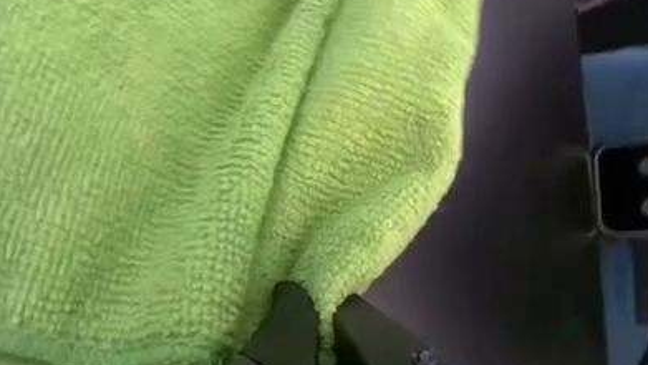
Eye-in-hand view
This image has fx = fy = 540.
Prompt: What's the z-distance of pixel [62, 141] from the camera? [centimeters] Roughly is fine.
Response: It's 11 centimeters away.

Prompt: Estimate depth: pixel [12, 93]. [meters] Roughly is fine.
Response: 0.10 meters or so.

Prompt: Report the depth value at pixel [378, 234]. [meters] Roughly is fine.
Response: 0.11 meters or so.

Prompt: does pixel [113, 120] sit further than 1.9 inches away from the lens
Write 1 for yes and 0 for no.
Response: 1

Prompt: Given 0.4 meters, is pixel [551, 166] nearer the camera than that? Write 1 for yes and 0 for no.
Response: 1

